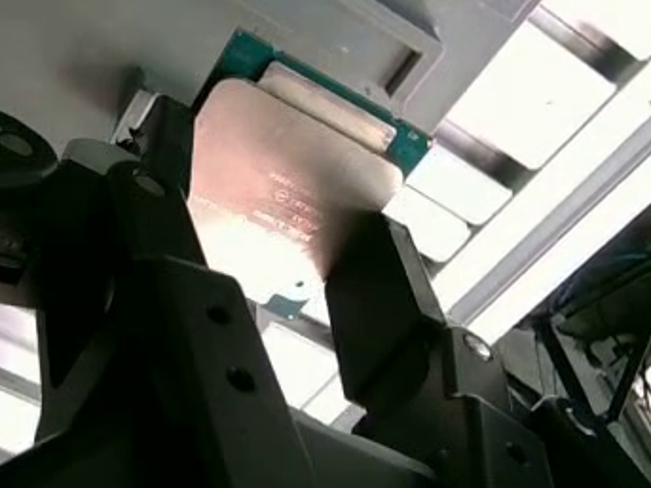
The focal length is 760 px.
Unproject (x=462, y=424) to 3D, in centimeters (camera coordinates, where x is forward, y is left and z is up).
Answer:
(10.0, -1.7, -2.3)

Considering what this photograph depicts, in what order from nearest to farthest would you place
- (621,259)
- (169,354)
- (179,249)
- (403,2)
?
(169,354), (179,249), (403,2), (621,259)

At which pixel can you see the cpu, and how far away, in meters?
(281, 179), 0.144 meters

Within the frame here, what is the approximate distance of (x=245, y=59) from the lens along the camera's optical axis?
0.437 feet

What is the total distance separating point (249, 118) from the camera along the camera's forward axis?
137 mm

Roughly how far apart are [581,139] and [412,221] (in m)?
0.052

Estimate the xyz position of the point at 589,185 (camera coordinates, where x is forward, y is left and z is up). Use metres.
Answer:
(0.231, -0.076, 0.017)

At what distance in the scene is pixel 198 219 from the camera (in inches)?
5.76

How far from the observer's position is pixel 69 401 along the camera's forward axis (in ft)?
0.300

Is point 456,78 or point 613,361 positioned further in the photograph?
point 613,361

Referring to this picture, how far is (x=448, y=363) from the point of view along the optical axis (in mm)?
116

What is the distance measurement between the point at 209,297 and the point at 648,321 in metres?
1.098

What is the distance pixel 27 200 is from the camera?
98mm

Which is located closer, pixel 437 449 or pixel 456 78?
pixel 437 449

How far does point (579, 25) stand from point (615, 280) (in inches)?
44.84

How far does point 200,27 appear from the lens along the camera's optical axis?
0.184 metres

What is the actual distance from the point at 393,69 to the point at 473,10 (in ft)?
0.081

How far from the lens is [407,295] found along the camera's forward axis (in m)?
0.134
